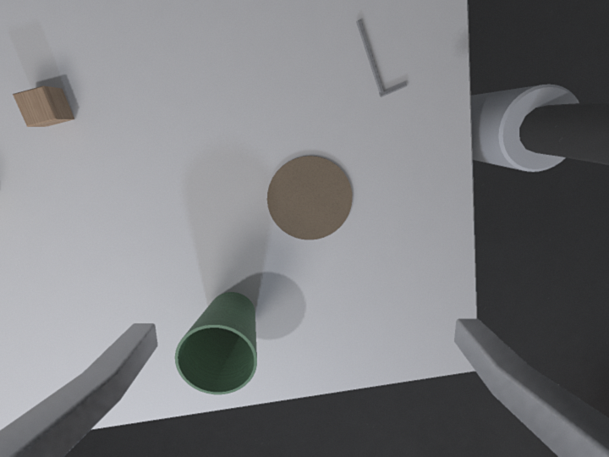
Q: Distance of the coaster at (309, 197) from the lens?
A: 41.2cm, roughly.
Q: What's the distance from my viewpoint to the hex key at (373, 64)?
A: Its depth is about 37.3cm.
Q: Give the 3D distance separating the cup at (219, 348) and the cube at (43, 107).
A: Around 31.5cm.
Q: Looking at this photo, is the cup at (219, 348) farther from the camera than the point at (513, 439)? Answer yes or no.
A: no
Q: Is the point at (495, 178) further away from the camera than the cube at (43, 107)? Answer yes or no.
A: yes
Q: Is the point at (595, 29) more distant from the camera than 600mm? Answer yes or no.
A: yes
